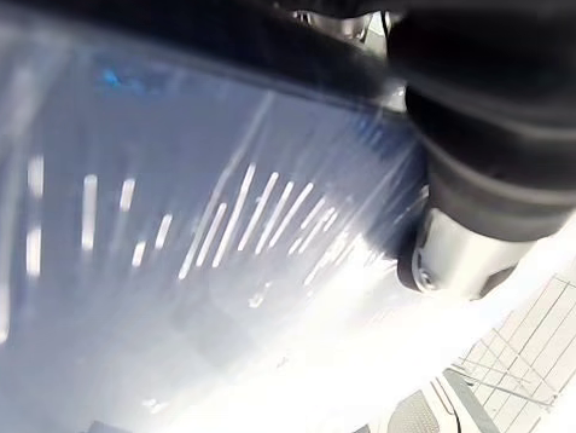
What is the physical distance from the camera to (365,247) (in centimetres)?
9.7

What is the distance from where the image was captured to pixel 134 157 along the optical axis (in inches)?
2.31

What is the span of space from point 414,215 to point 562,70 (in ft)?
0.169

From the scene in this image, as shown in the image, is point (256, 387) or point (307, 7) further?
point (256, 387)

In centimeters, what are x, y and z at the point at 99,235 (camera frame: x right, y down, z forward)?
(-3.2, 0.3, 6.5)

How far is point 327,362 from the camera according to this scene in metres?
0.148

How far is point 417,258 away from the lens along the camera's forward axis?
3.81 inches

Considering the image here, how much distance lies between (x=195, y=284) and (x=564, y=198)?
75 millimetres

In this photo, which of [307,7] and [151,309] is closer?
[307,7]

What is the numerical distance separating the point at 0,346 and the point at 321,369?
109mm

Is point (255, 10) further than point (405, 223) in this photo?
No

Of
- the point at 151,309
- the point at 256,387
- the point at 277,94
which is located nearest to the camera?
the point at 277,94

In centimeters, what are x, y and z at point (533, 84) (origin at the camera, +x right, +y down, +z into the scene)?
(3.4, -1.9, 4.9)

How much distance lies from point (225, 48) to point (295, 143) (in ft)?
0.064

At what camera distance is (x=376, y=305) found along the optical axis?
12.4 cm

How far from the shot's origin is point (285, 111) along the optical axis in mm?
61

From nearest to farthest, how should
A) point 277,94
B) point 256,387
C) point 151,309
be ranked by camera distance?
point 277,94 < point 151,309 < point 256,387

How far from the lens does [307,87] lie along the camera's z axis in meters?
0.059

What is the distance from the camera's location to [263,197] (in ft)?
0.237

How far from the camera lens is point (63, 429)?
0.341 feet

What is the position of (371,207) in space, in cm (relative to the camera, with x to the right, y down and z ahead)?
(2.0, -0.2, 8.6)

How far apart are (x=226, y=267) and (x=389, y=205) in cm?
4.1

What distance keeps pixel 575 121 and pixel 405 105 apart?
2.8cm
